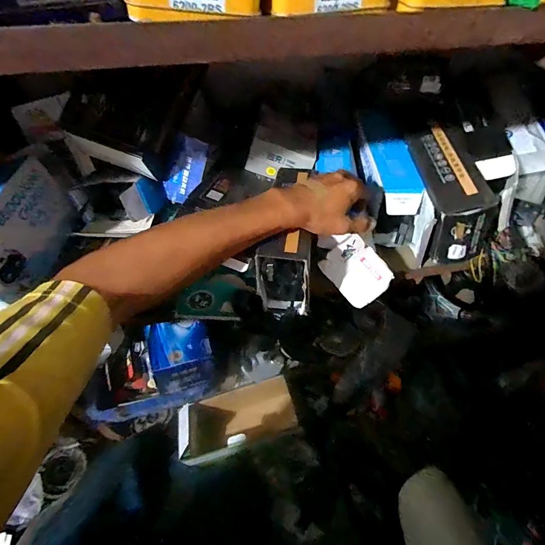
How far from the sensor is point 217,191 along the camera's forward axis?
1.693ft

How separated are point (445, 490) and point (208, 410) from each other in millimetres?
518

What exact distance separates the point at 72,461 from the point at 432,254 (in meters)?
0.887

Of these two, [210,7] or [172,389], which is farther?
[172,389]

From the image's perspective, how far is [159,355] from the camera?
1.993 ft

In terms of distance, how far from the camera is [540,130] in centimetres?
60.1

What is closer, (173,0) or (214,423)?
(173,0)

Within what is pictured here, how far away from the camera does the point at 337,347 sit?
2.727ft

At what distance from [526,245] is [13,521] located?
1.144 meters

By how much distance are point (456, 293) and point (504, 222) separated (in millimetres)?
460

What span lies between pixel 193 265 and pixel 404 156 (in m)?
0.431

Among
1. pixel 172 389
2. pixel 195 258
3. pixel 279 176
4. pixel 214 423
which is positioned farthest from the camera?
pixel 214 423

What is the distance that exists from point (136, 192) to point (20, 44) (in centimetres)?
28.5

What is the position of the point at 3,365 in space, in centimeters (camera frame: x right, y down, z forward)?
(-19.1, 6.6, 23.4)

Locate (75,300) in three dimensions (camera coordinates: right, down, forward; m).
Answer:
(-0.174, 0.025, 0.292)

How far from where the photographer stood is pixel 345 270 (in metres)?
0.539

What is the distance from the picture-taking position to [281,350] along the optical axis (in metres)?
0.797

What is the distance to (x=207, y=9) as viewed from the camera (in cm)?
24.7

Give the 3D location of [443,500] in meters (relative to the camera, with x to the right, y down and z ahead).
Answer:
(0.308, 0.411, 0.595)

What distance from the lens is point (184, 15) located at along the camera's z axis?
0.808 feet

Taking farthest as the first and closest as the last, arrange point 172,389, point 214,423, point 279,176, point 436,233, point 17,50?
point 214,423 → point 172,389 → point 279,176 → point 436,233 → point 17,50

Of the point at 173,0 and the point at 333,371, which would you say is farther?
the point at 333,371

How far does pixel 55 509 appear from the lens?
721 millimetres
